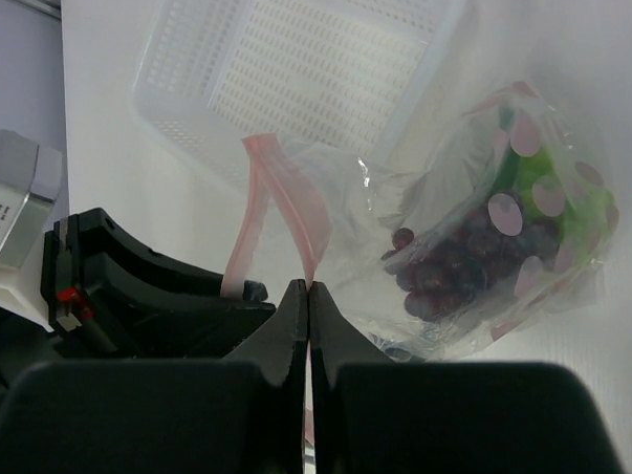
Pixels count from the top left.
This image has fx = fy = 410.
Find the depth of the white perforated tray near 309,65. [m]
0.492 meters or so.
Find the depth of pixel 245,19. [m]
0.536 meters or so.
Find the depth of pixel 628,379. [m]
0.347 meters or so.
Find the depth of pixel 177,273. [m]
0.238 meters or so.
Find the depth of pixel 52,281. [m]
0.184 meters or so.
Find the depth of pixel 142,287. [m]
0.196 meters or so.
